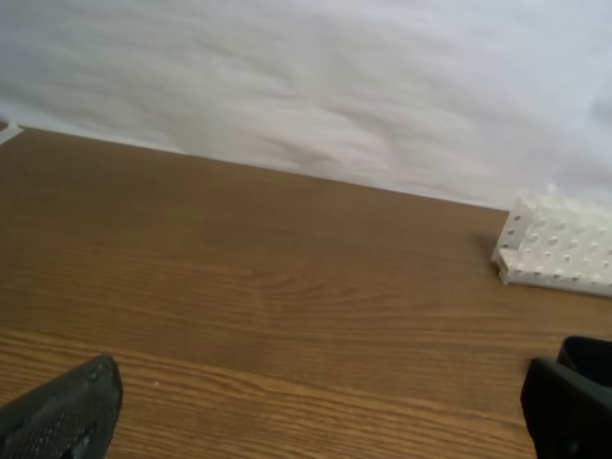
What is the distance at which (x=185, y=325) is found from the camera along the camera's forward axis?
34.3cm

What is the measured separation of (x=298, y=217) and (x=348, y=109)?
0.593 feet

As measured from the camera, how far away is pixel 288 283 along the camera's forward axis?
0.408m

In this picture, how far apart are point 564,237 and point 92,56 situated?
2.164 ft

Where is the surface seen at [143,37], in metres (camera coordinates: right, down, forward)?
(-0.225, -0.266, 0.577)

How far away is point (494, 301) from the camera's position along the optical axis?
1.390 ft

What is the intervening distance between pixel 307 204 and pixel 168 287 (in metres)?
0.236

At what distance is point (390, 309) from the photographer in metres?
0.393

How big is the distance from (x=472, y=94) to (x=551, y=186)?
189 mm

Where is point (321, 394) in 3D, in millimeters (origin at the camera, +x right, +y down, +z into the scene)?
(12, 121, 301)

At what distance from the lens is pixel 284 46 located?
55.5 centimetres

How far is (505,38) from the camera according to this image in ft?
1.694

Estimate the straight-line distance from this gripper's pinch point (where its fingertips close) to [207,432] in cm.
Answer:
20.5

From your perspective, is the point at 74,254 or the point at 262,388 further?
the point at 74,254

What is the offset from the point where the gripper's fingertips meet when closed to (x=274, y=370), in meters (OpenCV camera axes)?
(-0.027, 0.071, 0.218)

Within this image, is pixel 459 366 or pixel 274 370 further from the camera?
pixel 459 366

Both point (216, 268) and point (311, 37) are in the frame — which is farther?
point (311, 37)

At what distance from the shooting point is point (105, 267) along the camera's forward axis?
1.295ft

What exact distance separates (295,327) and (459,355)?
0.472 ft

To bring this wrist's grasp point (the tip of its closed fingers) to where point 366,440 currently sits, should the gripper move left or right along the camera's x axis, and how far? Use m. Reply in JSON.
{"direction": "right", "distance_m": 0.037}

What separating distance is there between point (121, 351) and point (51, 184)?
1.013 ft

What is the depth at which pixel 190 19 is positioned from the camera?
1.827 ft

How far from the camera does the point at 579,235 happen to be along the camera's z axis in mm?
428

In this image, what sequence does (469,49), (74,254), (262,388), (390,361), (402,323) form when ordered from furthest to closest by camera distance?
1. (469,49)
2. (74,254)
3. (402,323)
4. (390,361)
5. (262,388)

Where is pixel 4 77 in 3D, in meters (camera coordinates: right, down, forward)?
(-0.456, -0.231, 0.635)

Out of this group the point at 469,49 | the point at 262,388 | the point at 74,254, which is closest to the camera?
the point at 262,388

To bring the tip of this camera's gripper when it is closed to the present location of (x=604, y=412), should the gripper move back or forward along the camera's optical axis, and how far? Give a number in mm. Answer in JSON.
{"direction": "back", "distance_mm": 28}
